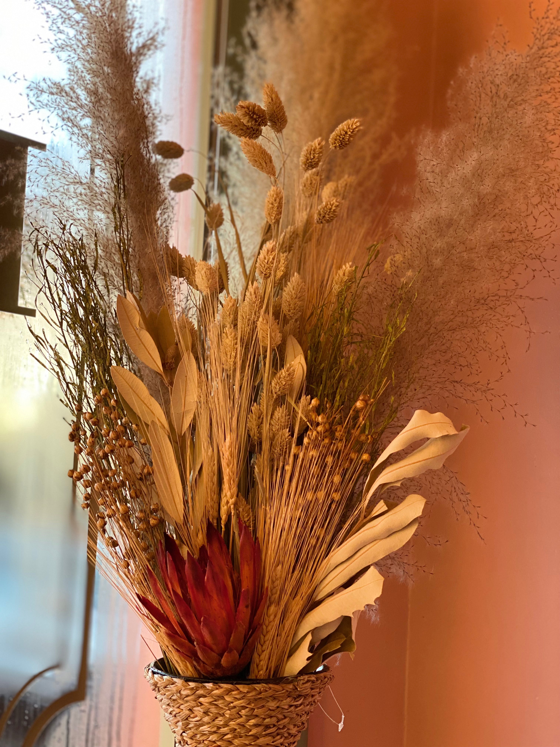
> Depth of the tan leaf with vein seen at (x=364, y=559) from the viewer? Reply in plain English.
The estimated depth of the tan leaf with vein seen at (x=364, y=559) from the camera is 28.5 in.
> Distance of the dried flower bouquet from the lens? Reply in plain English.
The distance between the lens and the dried flower bouquet is 29.9 in.
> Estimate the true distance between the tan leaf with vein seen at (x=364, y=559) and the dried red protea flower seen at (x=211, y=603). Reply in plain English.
The vector from the tan leaf with vein seen at (x=364, y=559) to the dried red protea flower seen at (x=211, y=603) has a length of 4.3 in.
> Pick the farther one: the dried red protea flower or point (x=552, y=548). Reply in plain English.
Between point (x=552, y=548) and the dried red protea flower, the one that lies farther from the camera is point (x=552, y=548).
